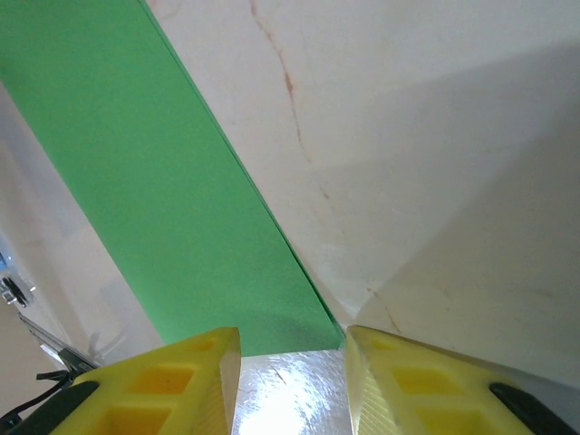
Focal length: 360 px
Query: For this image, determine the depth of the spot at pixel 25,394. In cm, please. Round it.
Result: Around 62cm.
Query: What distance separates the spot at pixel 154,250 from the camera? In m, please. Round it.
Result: Around 0.14m.
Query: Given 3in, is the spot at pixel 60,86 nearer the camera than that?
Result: No.
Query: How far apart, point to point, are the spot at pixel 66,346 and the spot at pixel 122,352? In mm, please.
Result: Around 260mm.
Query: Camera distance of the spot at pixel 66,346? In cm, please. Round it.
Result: Around 46cm.
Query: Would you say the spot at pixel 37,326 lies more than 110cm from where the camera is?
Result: No.
